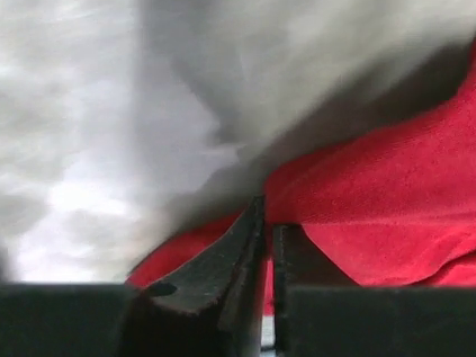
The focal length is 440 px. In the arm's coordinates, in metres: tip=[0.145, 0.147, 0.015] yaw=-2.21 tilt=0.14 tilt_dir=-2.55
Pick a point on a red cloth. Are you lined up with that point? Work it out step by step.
Red cloth: at (429, 199)
Where the gripper would land: (269, 191)
Offset right in the image ≈ 0.046 m
Offset up in the image ≈ 0.017 m
Image right, in the arm's axes = (cos(yaw), sin(yaw)) = (cos(-2.21), sin(-2.21)) = (-0.597, -0.803)
Image up, in the arm's axes = (-sin(yaw), cos(yaw)) = (0.803, -0.597)
Move = offset right * image right + offset up * image up = 0.046 * (-0.597, -0.803) + 0.017 * (0.803, -0.597) = (-0.014, -0.047) m
Target = tip + move = (0.145, 0.147) + (-0.014, -0.047) = (0.131, 0.100) m
Distance to move = sqrt((-0.014)^2 + (-0.047)^2) = 0.049 m
Lined up (within 0.02 m)? 0.049 >= 0.02, so no
